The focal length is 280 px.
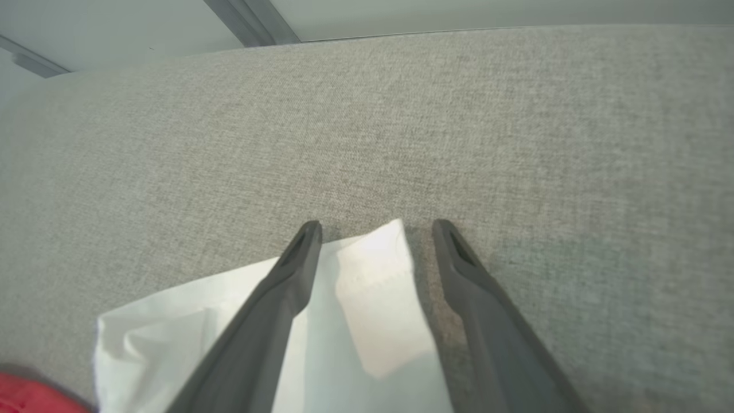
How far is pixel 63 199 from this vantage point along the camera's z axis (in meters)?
0.175

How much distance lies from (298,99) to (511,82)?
0.093m

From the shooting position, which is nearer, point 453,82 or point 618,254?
point 618,254

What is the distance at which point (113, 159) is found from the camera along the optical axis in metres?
0.167

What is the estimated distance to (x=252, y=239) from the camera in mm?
117

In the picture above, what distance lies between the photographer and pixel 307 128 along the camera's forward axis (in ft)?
0.420

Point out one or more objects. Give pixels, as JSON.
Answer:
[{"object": "garment", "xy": [367, 321]}]

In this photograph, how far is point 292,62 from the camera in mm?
149

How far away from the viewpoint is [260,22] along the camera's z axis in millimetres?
502

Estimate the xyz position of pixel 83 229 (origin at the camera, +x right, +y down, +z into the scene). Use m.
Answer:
(-0.166, 0.014, 0.157)

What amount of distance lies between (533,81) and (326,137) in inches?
3.30

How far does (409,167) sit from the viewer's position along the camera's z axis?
0.105 metres

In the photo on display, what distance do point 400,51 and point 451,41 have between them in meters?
0.023

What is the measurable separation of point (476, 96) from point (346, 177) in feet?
0.194

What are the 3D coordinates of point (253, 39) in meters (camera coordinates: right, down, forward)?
(-0.214, -0.312, 0.519)

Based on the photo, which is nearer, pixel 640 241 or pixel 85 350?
pixel 640 241

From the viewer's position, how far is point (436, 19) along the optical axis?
0.411m

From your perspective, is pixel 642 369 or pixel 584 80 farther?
pixel 584 80
